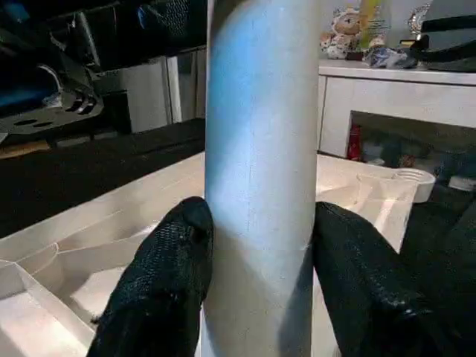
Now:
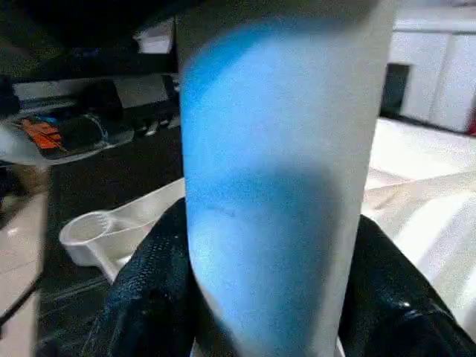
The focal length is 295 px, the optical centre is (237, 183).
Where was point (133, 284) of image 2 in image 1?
on the gripper
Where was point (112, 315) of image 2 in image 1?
on the gripper
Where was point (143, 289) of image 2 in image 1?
on the gripper
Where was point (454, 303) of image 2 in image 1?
hidden
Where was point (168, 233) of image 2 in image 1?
on the gripper
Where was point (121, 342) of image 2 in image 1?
on the gripper
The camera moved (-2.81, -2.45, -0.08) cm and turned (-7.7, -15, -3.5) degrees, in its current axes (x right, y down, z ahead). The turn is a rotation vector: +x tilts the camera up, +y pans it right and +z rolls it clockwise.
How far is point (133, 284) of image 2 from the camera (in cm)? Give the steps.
In image 1: it moves with the camera, so can't triangulate
Depth ≈ 6.5 cm
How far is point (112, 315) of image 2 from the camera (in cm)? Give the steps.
In image 1: it moves with the camera, so can't triangulate
Depth ≈ 6.0 cm
